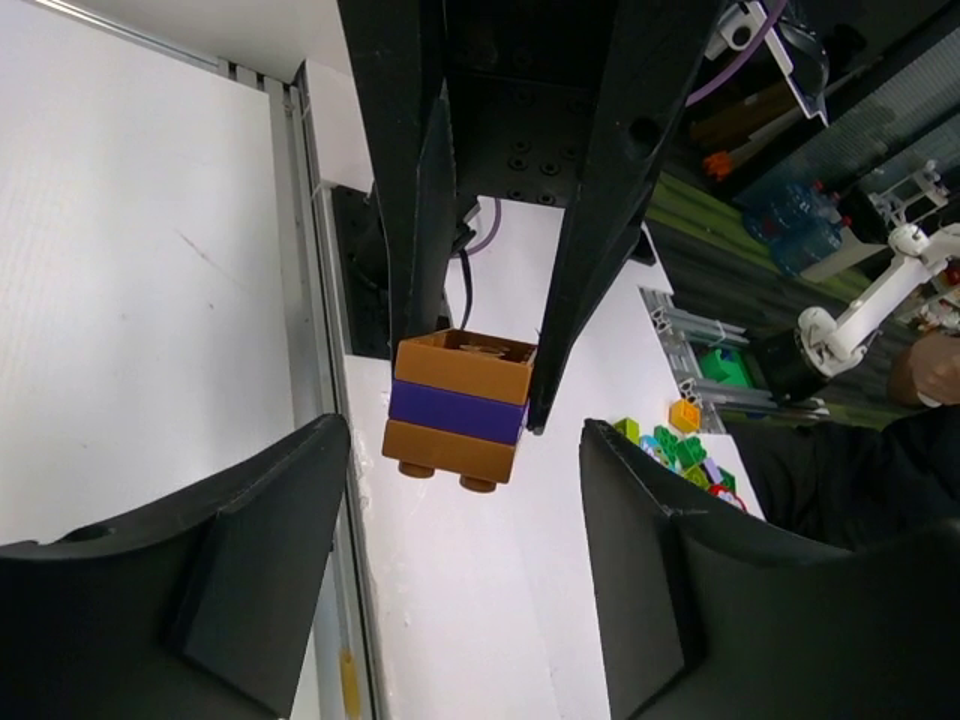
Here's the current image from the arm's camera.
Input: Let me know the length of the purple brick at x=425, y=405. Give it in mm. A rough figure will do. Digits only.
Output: 32
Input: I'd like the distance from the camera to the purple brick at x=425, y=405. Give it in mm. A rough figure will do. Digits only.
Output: 142
